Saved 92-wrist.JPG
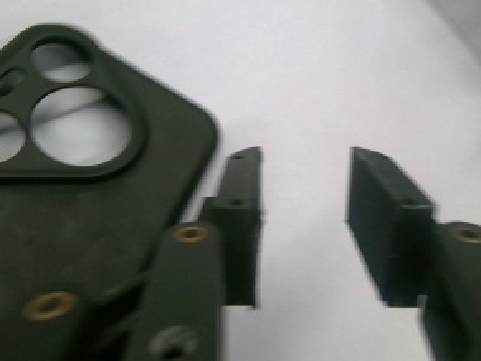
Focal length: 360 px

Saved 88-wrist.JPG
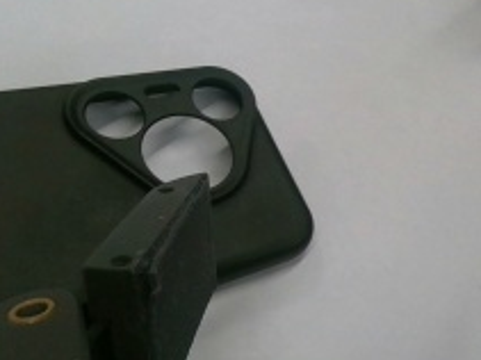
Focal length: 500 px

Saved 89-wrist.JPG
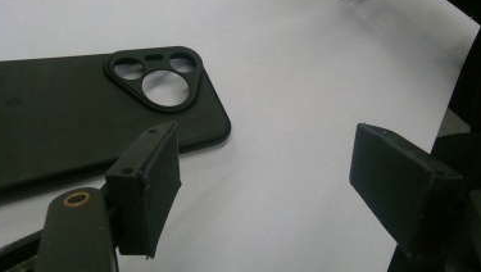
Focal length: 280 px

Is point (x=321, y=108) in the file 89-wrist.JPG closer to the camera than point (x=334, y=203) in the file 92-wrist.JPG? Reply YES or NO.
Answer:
NO
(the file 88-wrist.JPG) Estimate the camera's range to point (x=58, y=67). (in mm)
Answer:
185 mm
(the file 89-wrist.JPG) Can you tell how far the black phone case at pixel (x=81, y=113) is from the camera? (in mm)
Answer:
148 mm
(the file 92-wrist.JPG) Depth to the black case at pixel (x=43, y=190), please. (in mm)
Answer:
109 mm
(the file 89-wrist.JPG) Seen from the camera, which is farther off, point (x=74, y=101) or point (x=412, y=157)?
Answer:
point (x=74, y=101)
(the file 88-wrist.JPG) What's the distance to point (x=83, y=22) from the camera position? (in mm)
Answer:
199 mm
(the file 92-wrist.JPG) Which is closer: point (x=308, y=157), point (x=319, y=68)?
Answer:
point (x=308, y=157)
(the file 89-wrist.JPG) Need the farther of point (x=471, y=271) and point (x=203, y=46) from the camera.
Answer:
point (x=203, y=46)
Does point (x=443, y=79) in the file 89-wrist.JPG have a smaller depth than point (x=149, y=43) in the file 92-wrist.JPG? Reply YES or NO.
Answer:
NO
